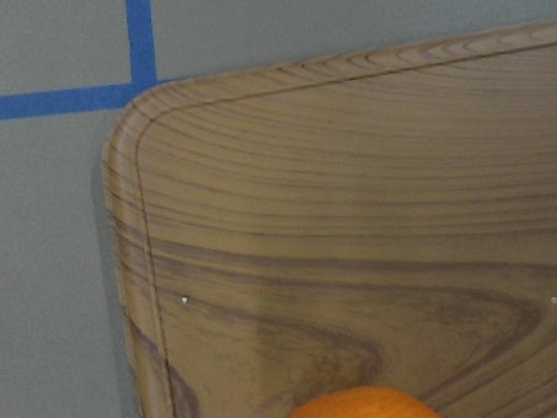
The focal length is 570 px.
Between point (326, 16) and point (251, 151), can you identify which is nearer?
point (251, 151)

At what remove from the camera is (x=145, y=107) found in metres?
0.215

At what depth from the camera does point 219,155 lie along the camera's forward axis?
0.212 m

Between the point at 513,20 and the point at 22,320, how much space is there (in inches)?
8.92

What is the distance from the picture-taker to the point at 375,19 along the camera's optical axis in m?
0.234

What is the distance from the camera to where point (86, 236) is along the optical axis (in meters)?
0.217

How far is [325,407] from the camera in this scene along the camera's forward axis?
0.165 meters

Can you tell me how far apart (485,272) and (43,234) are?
16.4cm

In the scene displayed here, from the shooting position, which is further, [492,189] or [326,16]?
[326,16]

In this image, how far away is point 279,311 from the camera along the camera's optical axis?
202mm

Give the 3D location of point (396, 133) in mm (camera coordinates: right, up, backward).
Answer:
(45, 29, -215)

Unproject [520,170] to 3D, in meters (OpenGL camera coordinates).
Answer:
(0.091, 0.015, -0.213)

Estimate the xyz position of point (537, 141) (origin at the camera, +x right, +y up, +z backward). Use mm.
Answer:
(99, 26, -215)

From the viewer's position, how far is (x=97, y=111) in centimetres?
22.6

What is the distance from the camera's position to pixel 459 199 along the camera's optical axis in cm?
21.1

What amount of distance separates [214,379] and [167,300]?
0.031 metres

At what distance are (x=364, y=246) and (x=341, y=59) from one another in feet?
0.240

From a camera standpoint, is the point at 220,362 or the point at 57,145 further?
the point at 57,145

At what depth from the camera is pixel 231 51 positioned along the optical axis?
0.232 m

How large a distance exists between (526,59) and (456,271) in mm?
89

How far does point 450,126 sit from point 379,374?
0.096 meters
